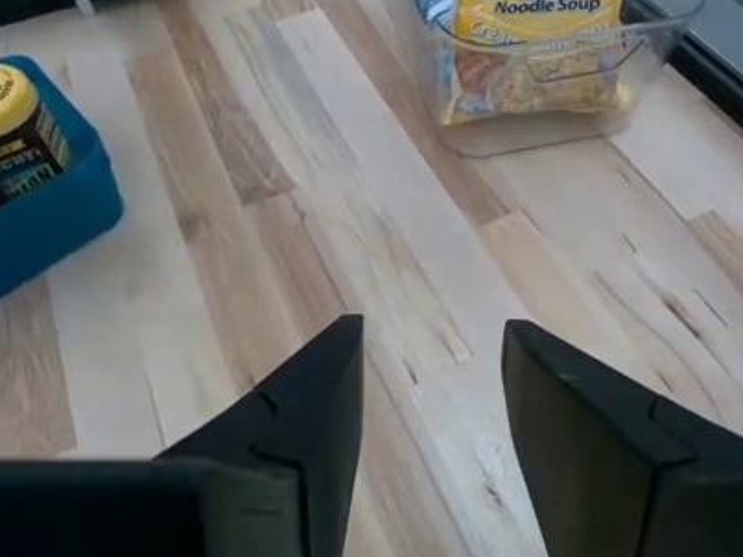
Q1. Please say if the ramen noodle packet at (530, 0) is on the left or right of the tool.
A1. right

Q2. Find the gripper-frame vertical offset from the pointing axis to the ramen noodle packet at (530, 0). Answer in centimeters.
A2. Up 6.5 cm.

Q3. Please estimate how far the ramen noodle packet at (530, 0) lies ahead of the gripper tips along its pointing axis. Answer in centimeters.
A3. About 33.0 cm.

